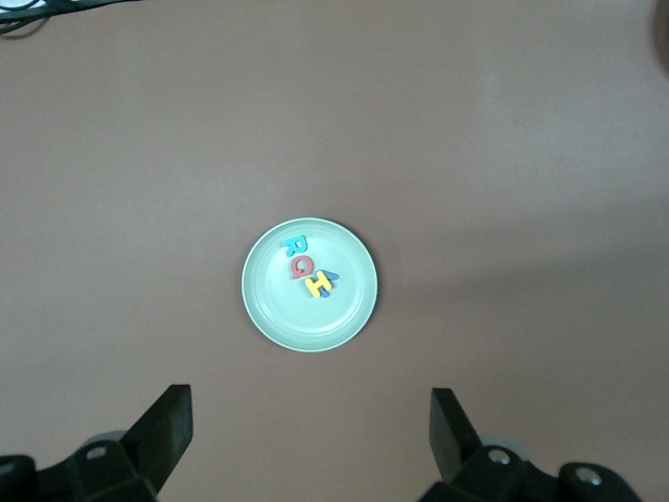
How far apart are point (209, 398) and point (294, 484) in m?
0.196

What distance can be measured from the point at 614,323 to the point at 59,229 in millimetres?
867

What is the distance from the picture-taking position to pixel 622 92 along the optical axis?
58.5 cm

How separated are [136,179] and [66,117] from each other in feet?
0.455

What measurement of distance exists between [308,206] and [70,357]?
17.68 inches

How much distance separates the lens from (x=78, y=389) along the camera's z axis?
643 mm

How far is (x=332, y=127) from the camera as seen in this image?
0.597 m

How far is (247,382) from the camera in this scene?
25.07 inches

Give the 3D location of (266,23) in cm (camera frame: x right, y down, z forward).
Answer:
(-10.4, -33.8, 58.6)

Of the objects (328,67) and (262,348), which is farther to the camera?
(262,348)

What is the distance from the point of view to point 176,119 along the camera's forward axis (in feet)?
1.972

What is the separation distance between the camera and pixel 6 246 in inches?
24.56

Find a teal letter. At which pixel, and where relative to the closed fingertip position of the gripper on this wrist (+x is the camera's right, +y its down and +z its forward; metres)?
[294,244], offset (-0.055, -0.079, 0.443)

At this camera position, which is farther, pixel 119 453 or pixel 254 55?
pixel 254 55

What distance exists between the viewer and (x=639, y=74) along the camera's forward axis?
0.583m

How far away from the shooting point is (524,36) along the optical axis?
58.1cm

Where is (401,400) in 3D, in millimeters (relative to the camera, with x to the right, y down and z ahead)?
(101, 227, 634)
